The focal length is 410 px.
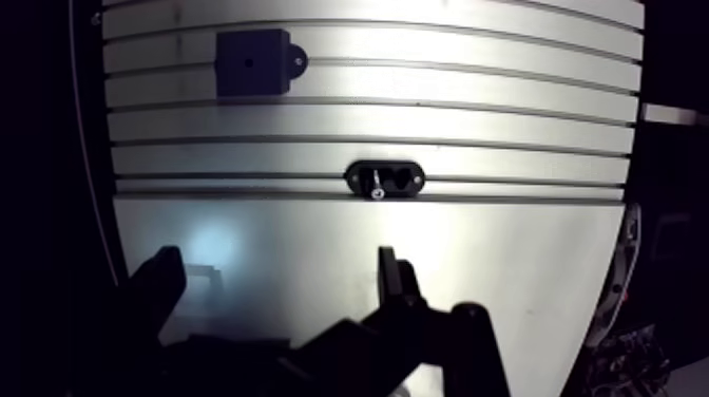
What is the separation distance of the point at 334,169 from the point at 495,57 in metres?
0.26

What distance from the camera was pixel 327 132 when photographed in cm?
51.3

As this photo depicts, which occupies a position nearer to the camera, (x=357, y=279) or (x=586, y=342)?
(x=357, y=279)

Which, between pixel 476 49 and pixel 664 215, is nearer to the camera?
pixel 476 49

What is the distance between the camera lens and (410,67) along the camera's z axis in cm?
48.9

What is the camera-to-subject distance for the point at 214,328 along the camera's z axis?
607 mm

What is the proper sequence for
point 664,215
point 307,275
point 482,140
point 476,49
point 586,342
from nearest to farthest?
point 476,49, point 482,140, point 307,275, point 586,342, point 664,215

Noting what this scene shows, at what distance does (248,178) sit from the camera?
1.755 feet

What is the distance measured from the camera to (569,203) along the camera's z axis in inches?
21.39

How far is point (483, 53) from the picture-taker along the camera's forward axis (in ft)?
1.56

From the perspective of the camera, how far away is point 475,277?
0.58 m

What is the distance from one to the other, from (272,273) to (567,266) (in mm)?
458

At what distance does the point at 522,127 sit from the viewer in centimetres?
51.2

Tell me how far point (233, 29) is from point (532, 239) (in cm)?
50.9

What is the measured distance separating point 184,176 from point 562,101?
542mm

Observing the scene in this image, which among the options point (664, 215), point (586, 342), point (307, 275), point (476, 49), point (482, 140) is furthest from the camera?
point (664, 215)

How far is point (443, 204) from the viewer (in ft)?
1.76

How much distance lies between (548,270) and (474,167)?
0.21 metres

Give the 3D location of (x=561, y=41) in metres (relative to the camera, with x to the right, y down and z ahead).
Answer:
(0.291, -0.231, 0.466)

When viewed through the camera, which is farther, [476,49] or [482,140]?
[482,140]

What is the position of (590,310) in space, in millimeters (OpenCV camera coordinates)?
(424, 179, 608)

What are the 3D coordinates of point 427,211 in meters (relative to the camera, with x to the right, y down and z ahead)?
(0.105, 0.003, 0.542)

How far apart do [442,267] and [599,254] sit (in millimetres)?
275
